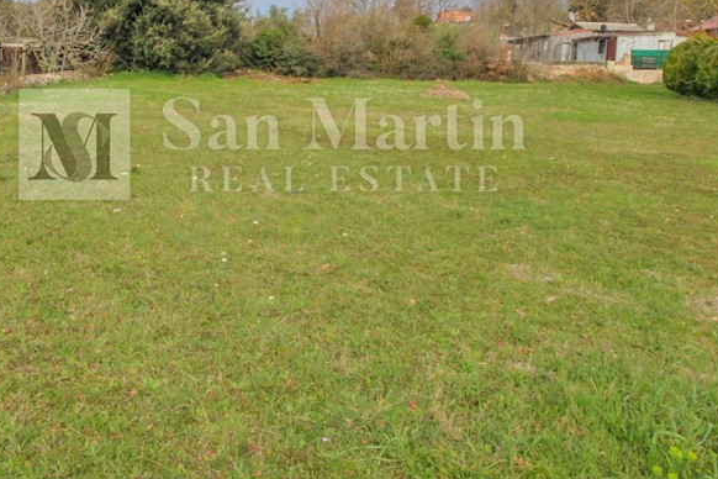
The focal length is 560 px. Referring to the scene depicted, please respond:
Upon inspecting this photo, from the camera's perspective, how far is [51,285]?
323cm

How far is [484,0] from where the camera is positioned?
4617cm

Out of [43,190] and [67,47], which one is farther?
[67,47]

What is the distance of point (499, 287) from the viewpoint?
380 cm

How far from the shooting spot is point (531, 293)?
3740mm

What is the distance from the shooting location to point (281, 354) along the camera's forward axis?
2785 mm

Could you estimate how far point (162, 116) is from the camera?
35.1 ft

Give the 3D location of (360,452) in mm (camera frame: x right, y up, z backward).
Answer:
(-21, -745, -2217)

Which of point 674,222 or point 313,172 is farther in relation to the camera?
point 313,172

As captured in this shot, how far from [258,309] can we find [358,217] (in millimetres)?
1996

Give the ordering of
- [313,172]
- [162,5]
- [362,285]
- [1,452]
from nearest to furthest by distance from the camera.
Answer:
[1,452] < [362,285] < [313,172] < [162,5]

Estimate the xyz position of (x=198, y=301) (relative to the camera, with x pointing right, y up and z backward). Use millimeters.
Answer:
(-953, -347, -3247)

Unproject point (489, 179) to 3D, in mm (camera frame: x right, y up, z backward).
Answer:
(1438, 744, -6768)

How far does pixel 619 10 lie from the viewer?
44.3 meters

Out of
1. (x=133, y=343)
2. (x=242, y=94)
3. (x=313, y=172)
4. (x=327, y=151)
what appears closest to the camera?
(x=133, y=343)

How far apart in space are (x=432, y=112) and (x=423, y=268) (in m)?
9.67

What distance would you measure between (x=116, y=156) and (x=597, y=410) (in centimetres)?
597

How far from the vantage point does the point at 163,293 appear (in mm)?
3305

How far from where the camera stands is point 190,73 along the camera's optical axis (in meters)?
20.4

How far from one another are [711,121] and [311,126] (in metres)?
8.49

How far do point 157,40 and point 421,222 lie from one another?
17732 mm

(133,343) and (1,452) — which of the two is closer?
(1,452)

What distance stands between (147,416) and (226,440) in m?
0.35
